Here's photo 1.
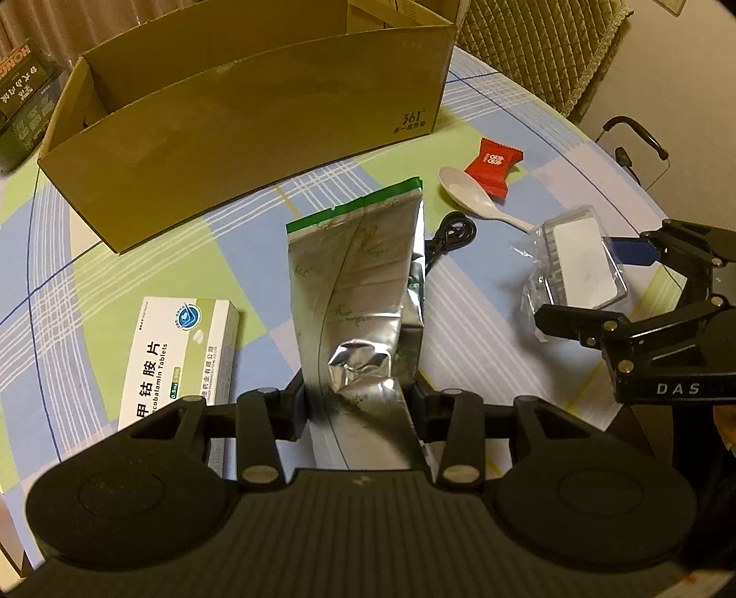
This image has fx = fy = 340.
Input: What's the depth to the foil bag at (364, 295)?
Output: 12.8 cm.
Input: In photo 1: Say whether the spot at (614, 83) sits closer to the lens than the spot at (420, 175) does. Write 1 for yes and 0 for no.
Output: 0
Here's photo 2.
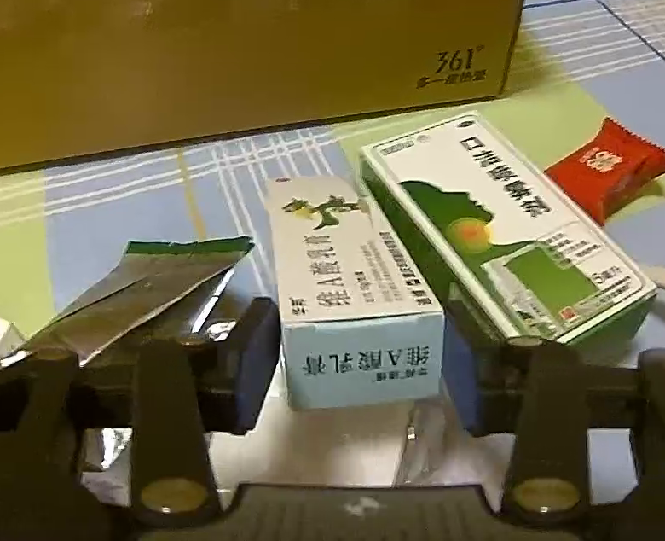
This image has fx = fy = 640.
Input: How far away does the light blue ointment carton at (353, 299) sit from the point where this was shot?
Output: 13.7 cm.
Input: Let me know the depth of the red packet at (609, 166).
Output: 25.5 cm.
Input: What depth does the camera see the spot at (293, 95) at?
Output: 28.4 cm.
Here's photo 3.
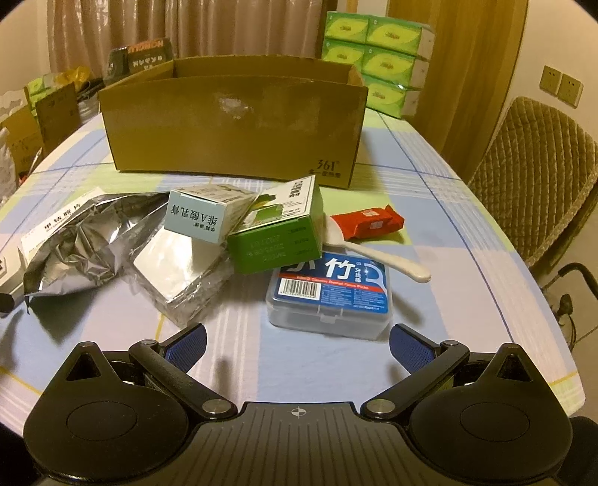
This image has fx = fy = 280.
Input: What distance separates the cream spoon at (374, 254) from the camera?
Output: 19.9 cm.
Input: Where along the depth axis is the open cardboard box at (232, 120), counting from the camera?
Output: 27.0 cm.
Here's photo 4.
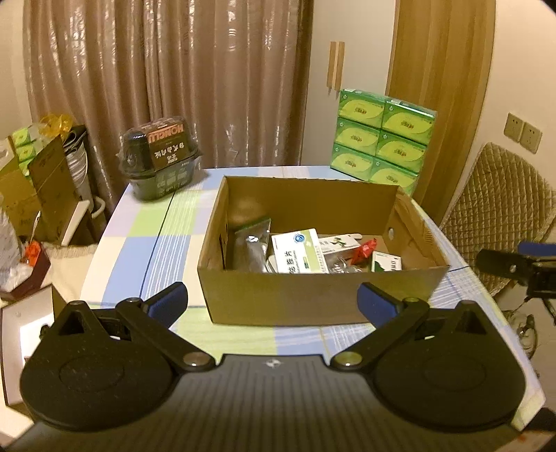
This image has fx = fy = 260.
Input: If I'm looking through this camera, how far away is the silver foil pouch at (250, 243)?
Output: 40.0 cm.
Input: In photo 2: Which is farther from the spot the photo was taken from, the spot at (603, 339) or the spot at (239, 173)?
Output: The spot at (239, 173).
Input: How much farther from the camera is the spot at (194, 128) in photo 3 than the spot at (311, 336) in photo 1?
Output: 14.5 cm.
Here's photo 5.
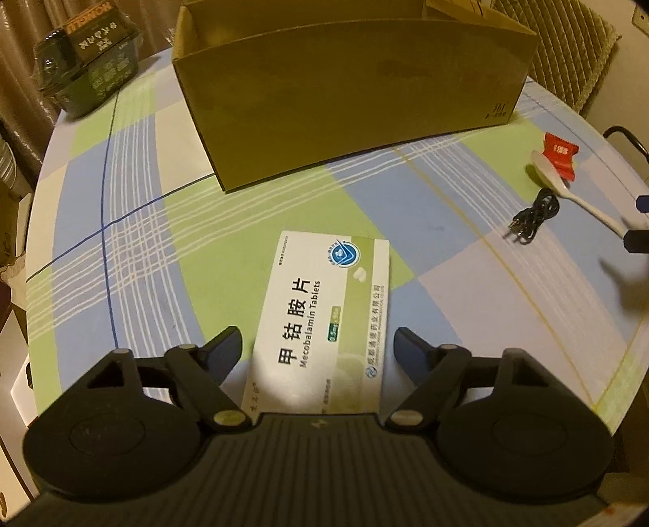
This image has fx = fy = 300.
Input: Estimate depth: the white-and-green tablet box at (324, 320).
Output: 16.0 cm.
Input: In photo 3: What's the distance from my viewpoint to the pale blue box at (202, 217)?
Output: 15.3 cm.
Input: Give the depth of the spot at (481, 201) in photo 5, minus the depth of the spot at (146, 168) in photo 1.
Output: 3.2 cm.
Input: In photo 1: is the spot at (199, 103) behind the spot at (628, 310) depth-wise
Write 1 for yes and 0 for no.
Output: 0
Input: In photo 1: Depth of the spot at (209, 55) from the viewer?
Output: 30.0 cm.
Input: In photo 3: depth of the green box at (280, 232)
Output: 16.5 cm.
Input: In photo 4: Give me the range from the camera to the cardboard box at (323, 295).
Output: 30.3 cm.
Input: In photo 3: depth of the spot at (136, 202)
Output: 19.6 cm.
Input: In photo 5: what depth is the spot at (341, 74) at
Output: 18.0 cm.
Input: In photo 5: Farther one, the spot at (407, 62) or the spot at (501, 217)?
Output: The spot at (501, 217).
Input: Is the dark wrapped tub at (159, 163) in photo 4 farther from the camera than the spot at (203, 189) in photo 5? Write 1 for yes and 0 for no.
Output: 1
